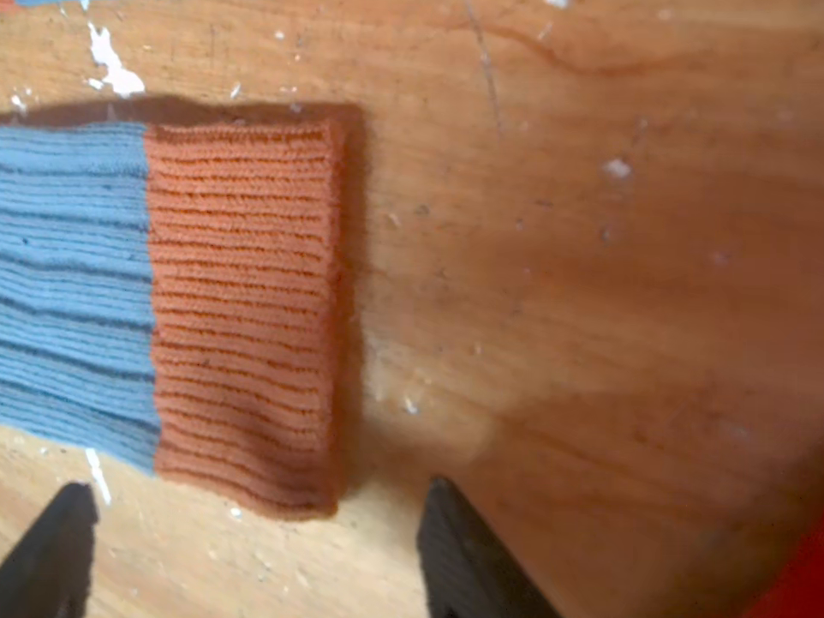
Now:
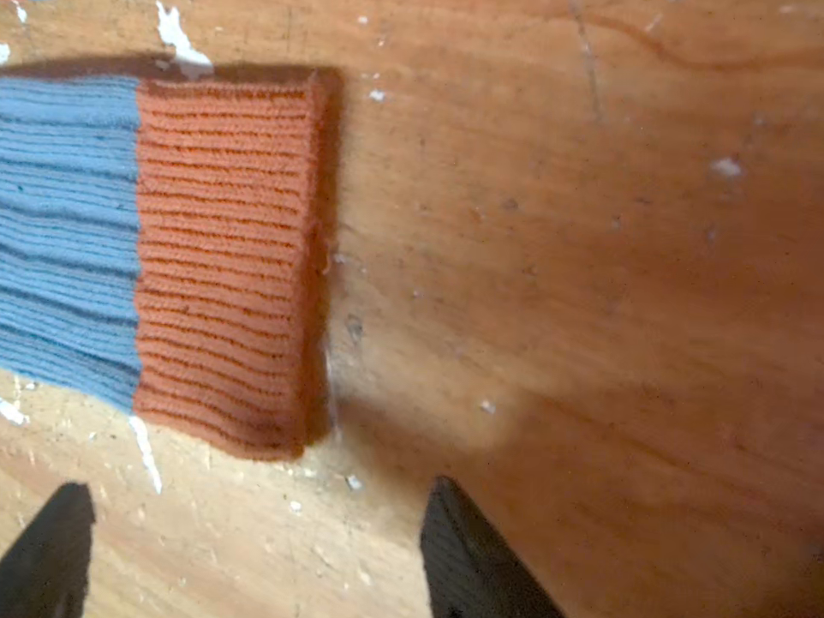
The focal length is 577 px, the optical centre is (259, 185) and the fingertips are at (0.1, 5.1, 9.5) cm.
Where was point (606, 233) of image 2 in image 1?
[511, 235]
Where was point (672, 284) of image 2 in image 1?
[573, 282]
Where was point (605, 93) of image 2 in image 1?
[503, 100]
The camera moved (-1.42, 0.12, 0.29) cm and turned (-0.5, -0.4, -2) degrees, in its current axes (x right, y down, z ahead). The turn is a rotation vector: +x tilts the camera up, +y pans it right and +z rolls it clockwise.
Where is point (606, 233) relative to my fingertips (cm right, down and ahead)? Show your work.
In image 1: (511, 235)
Lens distortion: small
With the camera's turn undone = (511, 235) rotated by (0.5, 0.4, 2) degrees = (514, 239)
Disparity in x = 514 - 606 = -92 px
Pixels from centre = 514 - 259 = 255 px
Depth = (focal length × move right - pixels from centre × move ahead) / disparity = (577 × (-1.42) - 255 × 0.29) / (-92) = (-819.34 - 73.95) / (-92) = -893.29 / (-92) = 9.7 cm
Right of the camera = (x - centre x) × depth / focal length = (606 - 259) × 9.7 / 577 = 5.8 cm
Down from the camera = (y - centre y) × depth / focal length = (233 - 185) × 9.7 / 577 = 0.8 cm
Offset = (right, down, depth) - fingertips = (5.8, 0.8, 9.7) - (0.1, 5.1, 9.5) = (5.7, -4.3, 0.2) cm
Is that point where the fingertips would close? no
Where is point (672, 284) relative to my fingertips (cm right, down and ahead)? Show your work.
In image 1: (573, 282)
Lens distortion: small
With the camera's turn undone = (573, 282) rotated by (0.5, 0.4, 2) degrees = (574, 288)
Disparity in x = 574 - 672 = -98 px
Pixels from centre = 574 - 259 = 315 px
Depth = (focal length × move right - pixels from centre × move ahead) / disparity = (577 × (-1.42) - 315 × 0.29) / (-98) = (-819.34 - 91.35) / (-98) = -910.69 / (-98) = 9.3 cm
Right of the camera = (x - centre x) × depth / focal length = (672 - 259) × 9.3 / 577 = 6.7 cm
Down from the camera = (y - centre y) × depth / focal length = (284 - 185) × 9.3 / 577 = 1.6 cm
Offset = (right, down, depth) - fingertips = (6.7, 1.6, 9.3) - (0.1, 5.1, 9.5) = (6.6, -3.5, -0.2) cm
Is that point where the fingertips would close? no
